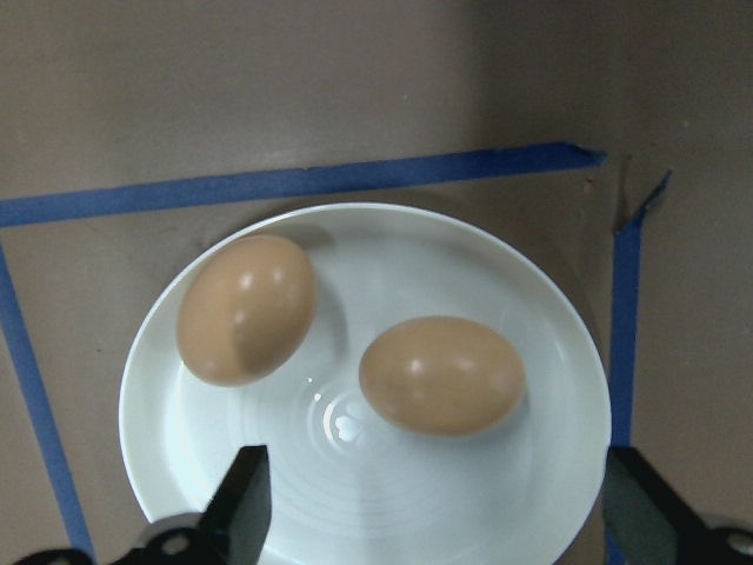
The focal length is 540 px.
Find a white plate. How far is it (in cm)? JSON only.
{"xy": [553, 470], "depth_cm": 21.7}
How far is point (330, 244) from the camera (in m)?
0.19
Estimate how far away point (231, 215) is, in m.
0.20
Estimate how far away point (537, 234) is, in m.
0.20
